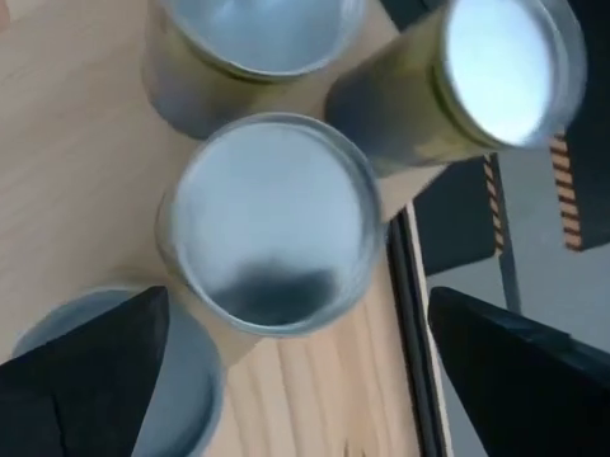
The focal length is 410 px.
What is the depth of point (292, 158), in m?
0.15
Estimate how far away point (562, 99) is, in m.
0.16
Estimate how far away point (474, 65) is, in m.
0.15
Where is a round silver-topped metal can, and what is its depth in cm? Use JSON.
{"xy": [271, 217], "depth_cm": 14.5}
